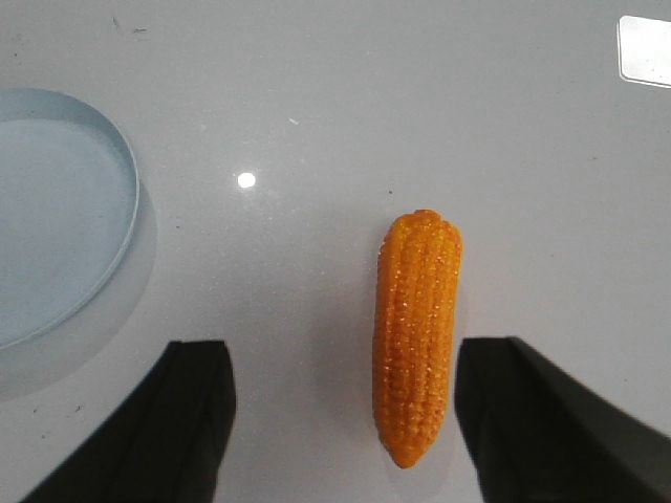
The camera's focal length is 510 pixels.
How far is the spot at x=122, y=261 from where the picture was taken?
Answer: Roughly 32.5 centimeters.
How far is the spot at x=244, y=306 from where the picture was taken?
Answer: Roughly 31.4 centimeters.
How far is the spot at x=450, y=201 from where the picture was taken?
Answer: Roughly 34.6 centimeters.
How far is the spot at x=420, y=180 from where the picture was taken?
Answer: Roughly 35.3 centimeters.
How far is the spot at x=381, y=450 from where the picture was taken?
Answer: Roughly 28.2 centimeters.
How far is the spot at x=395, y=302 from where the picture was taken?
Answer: Roughly 27.4 centimeters.
